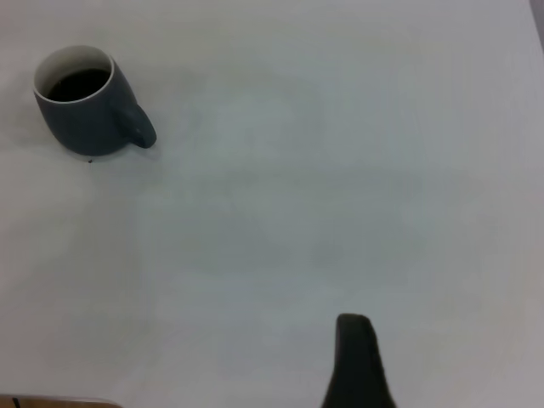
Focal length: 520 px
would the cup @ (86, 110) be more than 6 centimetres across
yep
